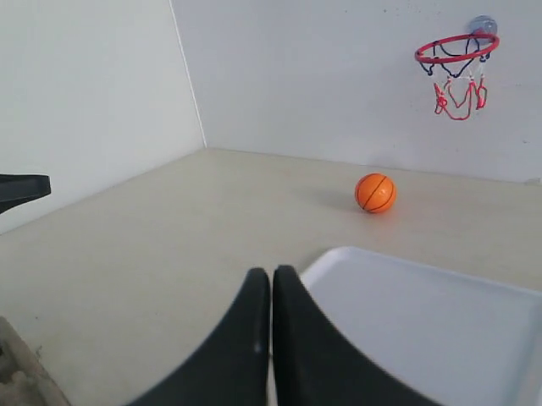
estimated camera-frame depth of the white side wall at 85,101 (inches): 37.1
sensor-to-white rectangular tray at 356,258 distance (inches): 21.0
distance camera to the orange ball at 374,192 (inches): 23.4
